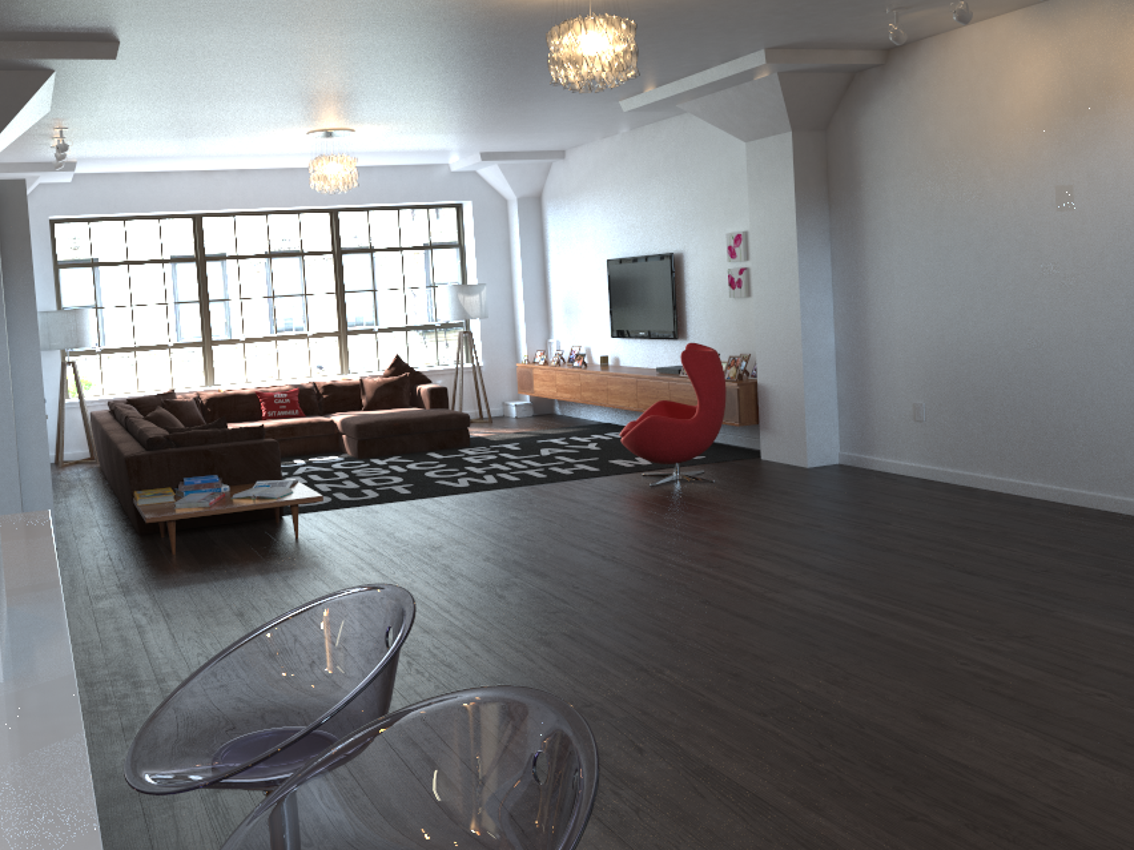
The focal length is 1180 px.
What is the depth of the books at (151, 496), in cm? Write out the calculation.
Endpoints: (134, 498), (174, 494)
Real size ≈ 26.5 cm
Apparent size = √((174 − 134)² + (498 − 494)²) = 40 px
Distance from the camera = focal length × real size / apparent size = 1180 × 26.5 / 40 = 781.8 cm
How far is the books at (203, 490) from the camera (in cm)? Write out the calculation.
Endpoints: (177, 490), (230, 487)
Real size ≈ 35.6 cm
Apparent size = √((230 − 177)² + (490 − 487)²) = 53 px
Distance from the camera = focal length × real size / apparent size = 1180 × 35.6 / 53 = 792.6 cm
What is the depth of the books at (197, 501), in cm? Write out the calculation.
Endpoints: (175, 501), (221, 499)
Real size ≈ 29.3 cm
Apparent size = √((221 − 175)² + (501 − 499)²) = 46 px
Distance from the camera = focal length × real size / apparent size = 1180 × 29.3 / 46 = 751.6 cm
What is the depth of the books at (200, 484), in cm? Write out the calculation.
Endpoints: (177, 487), (223, 485)
Real size ≈ 30.7 cm
Apparent size = √((223 − 177)² + (487 − 485)²) = 46 px
Distance from the camera = focal length × real size / apparent size = 1180 × 30.7 / 46 = 787.5 cm
